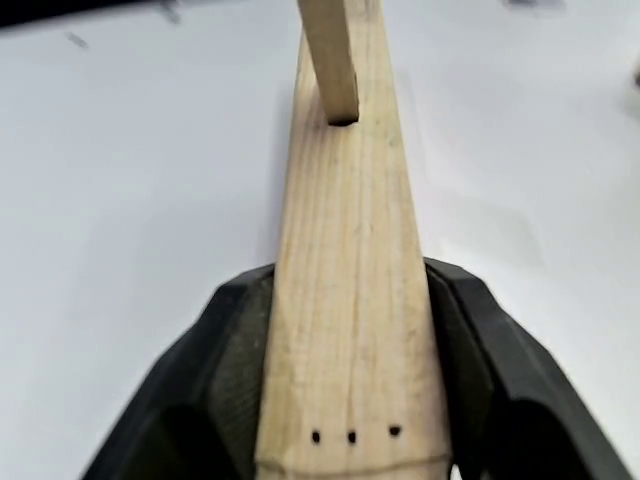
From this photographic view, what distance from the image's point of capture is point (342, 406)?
0.067 meters

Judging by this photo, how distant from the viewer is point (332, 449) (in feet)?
0.205

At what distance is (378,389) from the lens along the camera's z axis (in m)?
0.068

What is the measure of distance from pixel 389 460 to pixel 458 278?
4.2 centimetres

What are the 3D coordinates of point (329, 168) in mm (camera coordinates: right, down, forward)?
(0, -28, 96)

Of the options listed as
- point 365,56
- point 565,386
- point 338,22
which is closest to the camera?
point 565,386

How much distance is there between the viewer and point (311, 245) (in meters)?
0.085

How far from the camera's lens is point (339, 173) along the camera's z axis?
9.4 centimetres

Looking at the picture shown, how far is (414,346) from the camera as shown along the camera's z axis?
0.230 ft

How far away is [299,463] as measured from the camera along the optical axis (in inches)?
2.44

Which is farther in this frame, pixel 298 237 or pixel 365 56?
pixel 365 56

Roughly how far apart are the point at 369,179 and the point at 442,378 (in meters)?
0.058

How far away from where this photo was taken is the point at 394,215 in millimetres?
87

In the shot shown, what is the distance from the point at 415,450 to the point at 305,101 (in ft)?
0.368

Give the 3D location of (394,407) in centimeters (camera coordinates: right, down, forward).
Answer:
(1.4, 3.3, 6.6)

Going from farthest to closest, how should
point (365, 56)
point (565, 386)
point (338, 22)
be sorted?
point (365, 56) > point (338, 22) > point (565, 386)

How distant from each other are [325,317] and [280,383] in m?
0.018

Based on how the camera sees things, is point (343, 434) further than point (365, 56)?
No

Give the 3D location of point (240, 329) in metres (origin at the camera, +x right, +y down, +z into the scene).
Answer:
(-0.019, 0.015, 0.063)

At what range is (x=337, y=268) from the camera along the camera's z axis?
0.262ft

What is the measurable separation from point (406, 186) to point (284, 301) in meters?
0.051

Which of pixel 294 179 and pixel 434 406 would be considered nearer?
pixel 434 406
